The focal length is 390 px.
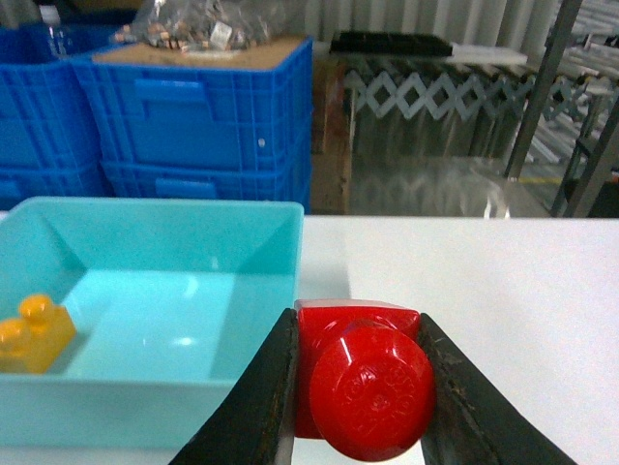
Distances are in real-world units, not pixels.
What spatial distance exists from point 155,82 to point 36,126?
0.200 m

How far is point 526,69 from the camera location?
144.3cm

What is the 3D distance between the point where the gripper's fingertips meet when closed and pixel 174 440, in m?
0.253

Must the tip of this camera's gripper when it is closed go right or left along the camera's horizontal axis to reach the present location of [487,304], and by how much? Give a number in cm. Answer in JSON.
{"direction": "right", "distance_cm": 20.3}

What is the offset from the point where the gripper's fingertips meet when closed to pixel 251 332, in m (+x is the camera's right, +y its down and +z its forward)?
(-0.075, 0.072, 0.311)

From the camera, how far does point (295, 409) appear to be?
0.282 ft

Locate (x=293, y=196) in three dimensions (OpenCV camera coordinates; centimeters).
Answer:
(-4.1, -9.2, 77.1)

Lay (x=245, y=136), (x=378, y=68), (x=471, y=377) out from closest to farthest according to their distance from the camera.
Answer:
(x=471, y=377)
(x=245, y=136)
(x=378, y=68)

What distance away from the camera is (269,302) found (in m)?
0.448

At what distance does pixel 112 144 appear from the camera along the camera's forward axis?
63.2 centimetres

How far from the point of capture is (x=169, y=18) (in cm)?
71.7

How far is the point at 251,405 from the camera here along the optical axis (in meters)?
0.067

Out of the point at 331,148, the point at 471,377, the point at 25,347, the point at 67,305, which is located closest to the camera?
the point at 471,377

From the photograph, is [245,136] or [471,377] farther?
[245,136]

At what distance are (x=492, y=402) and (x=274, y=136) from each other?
574 millimetres

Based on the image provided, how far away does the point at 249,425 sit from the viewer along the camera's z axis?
6.3 centimetres

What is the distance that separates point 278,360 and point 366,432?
0.021 metres

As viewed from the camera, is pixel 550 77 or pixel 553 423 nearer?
pixel 553 423

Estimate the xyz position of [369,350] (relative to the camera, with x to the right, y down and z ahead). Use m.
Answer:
(0.011, 0.021, 0.076)

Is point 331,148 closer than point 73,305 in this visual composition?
No

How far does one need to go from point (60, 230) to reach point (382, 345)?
1.616 ft

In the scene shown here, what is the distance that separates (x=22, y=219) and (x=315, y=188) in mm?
737

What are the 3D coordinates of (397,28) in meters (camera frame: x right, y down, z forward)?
(0.397, -1.012, 1.825)

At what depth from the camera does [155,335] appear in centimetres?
40.6

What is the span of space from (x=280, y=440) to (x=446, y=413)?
0.104ft

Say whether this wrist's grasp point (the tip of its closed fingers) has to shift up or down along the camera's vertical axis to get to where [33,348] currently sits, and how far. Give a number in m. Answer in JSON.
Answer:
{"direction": "down", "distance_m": 0.070}

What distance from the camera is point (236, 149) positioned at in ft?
2.010
